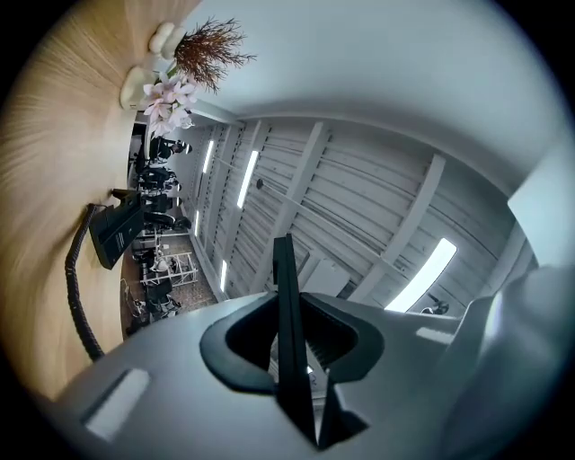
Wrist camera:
Query: Is the surface at (365, 287) nearer than 4 m to the camera or not? Answer yes or no.
Result: yes
Query: Is the surface at (185, 293) nearer than 6 m to the camera or not? Answer yes or no.
Result: yes
Query: Is the surface at (384, 231) nearer than 1 m to the camera or not? Answer yes or no.
Result: no
Query: Is the surface at (236, 293) nearer than 2 m to the camera or not? Answer yes or no.
Result: no
